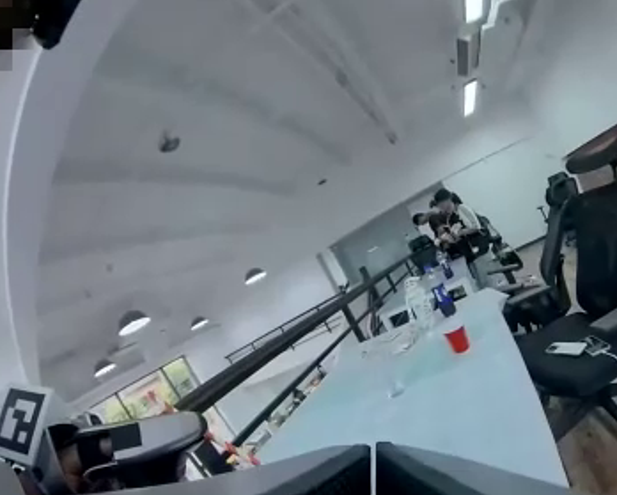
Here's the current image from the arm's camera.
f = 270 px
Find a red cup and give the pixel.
(456, 337)
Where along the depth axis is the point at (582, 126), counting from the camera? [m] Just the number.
2.89
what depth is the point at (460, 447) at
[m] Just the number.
0.31
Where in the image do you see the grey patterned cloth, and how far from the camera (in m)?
not in view
